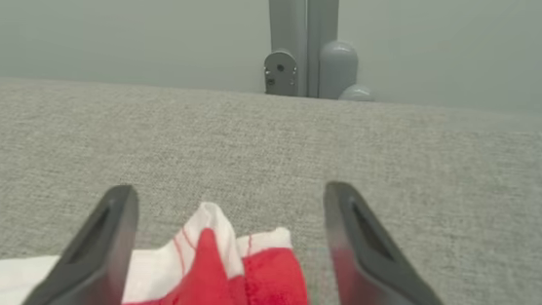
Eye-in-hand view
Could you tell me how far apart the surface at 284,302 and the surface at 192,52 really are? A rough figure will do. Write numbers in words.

forty-four centimetres

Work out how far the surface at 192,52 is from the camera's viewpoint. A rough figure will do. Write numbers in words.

fifty-four centimetres

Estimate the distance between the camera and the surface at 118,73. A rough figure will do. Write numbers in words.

fifty-eight centimetres

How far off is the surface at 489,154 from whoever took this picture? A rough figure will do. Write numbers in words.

twenty-one centimetres

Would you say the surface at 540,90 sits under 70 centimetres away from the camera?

yes

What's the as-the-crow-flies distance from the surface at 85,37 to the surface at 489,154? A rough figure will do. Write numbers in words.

forty-nine centimetres

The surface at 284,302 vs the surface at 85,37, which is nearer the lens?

the surface at 284,302

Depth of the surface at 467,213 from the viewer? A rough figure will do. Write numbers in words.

eighteen centimetres

